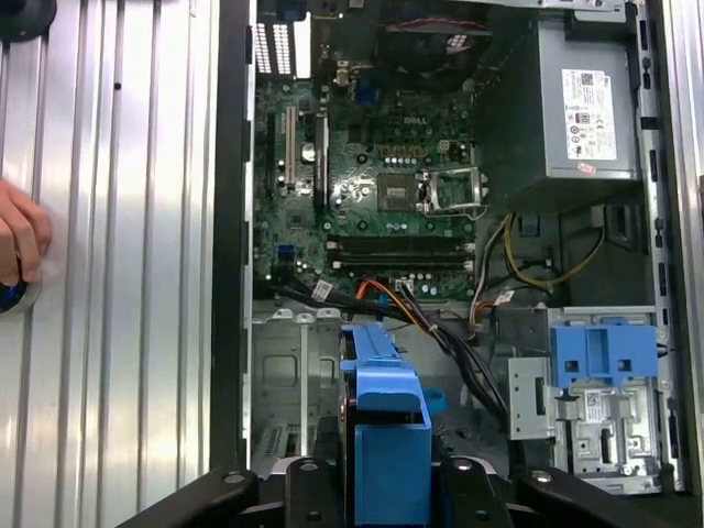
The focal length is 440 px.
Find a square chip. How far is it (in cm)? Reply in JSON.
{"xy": [397, 187], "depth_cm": 48.4}
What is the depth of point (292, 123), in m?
0.47
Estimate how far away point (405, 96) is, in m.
0.50
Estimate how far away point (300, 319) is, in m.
0.32
